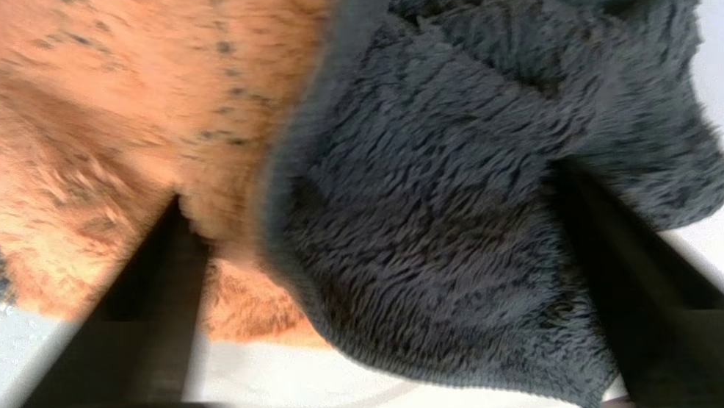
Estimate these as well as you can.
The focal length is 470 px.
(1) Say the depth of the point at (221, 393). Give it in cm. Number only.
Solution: 17.4
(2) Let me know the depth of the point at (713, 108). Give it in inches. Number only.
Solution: 5.0
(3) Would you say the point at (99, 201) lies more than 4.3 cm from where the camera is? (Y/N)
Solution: Y
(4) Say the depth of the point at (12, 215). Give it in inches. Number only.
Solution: 4.0
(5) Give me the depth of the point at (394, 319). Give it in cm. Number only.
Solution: 10.8
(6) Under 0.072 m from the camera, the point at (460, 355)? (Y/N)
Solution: N
